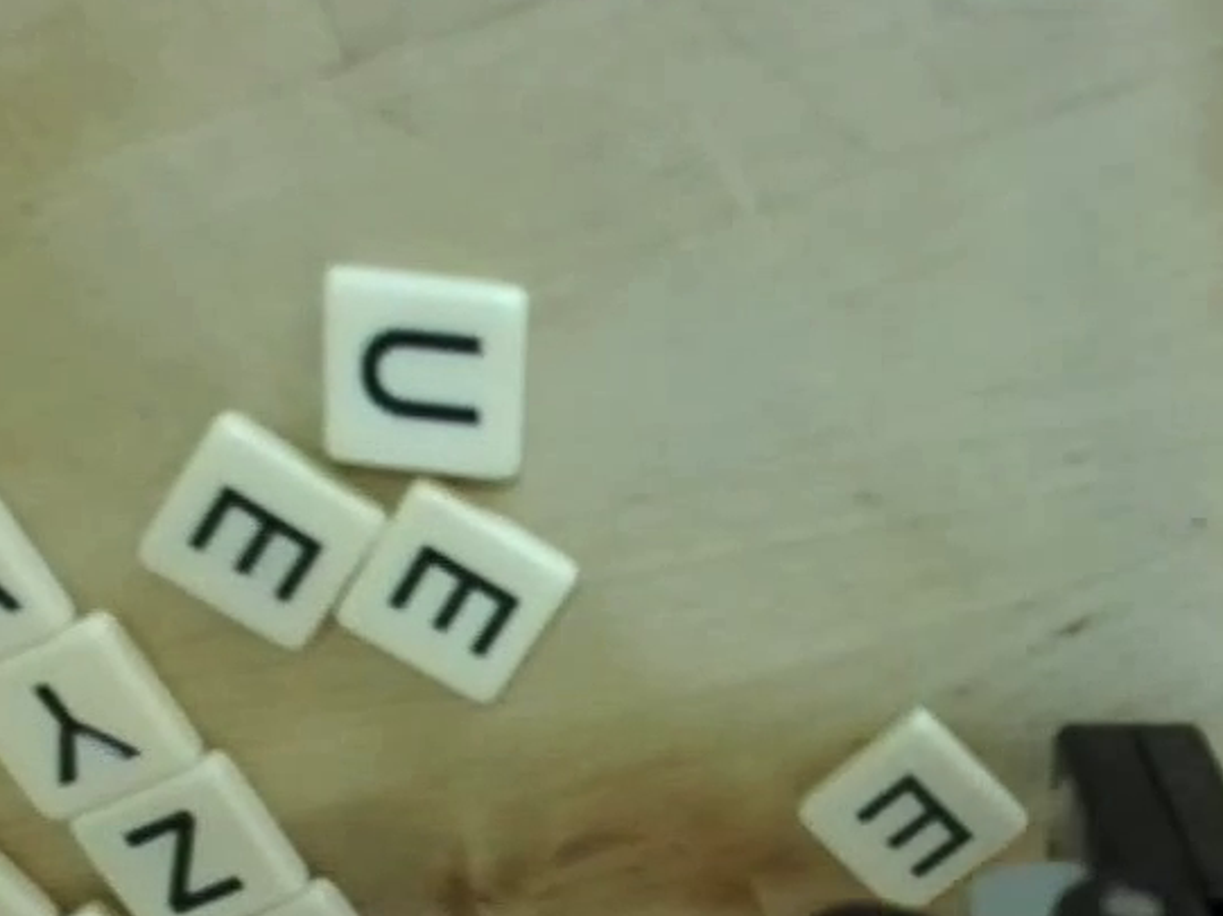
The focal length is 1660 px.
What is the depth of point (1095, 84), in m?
0.153
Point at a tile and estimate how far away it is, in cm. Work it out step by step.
Pixel: (261, 530)
Edge pixels: (177, 480), (347, 584)
Apparent span = sqrt((347 - 177)**2 + (584 - 480)**2) = 199 px
True span ~ 1.9 cm
Depth = focal length * true span / apparent span = 1660 * 1.9 / 199 = 15.8 cm
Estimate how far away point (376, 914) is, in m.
0.190
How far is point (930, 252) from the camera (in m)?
0.159
